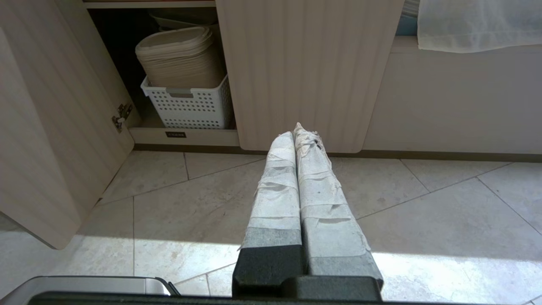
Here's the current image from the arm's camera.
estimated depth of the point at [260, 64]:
27.6 inches.
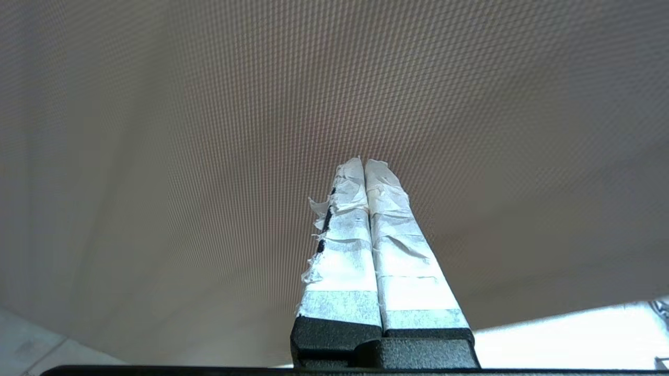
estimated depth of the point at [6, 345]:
22.3 inches.
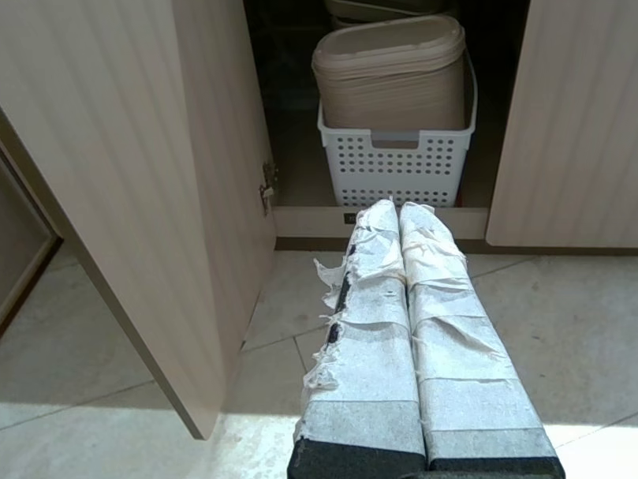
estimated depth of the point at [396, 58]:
30.2 inches.
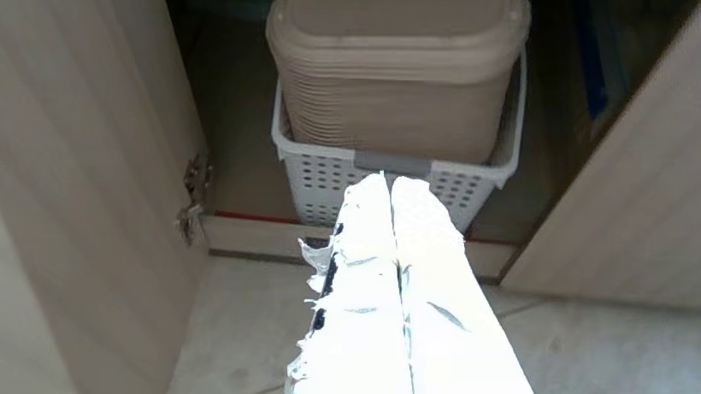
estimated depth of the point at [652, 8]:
26.3 inches.
